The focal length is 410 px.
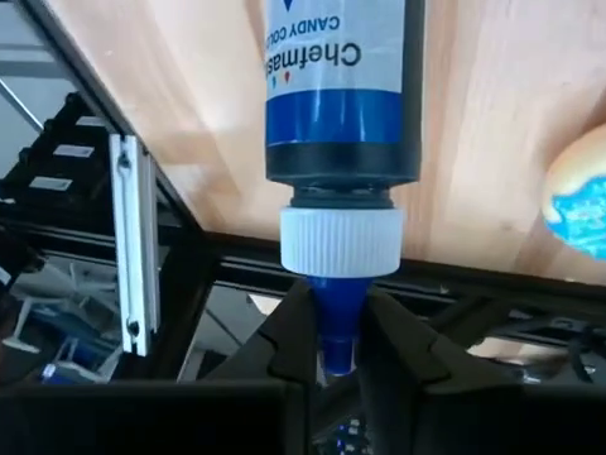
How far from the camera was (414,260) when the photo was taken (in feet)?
0.973

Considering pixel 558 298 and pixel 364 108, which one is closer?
pixel 364 108

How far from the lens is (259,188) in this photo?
0.879 feet

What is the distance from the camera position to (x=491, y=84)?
0.162m

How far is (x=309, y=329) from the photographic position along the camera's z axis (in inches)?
3.06

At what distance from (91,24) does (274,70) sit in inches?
5.83

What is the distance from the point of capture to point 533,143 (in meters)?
0.181

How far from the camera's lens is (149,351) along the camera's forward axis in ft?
0.974

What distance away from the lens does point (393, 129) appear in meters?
0.082

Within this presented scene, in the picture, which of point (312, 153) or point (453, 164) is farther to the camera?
point (453, 164)

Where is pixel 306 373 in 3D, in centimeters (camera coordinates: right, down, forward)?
(0.0, 2.3, 6.3)

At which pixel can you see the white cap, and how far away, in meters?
(341, 240), 0.087 meters

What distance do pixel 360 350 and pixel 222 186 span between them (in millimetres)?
203

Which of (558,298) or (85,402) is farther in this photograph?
(558,298)

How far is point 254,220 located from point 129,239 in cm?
8.8

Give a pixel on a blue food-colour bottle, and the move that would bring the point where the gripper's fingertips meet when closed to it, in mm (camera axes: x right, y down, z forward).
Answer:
(341, 100), offset (-2, -44, -30)

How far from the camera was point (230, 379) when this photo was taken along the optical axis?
5.7cm

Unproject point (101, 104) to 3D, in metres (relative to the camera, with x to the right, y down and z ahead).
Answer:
(-0.116, -0.071, 0.234)

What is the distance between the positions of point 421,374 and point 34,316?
3.893 m
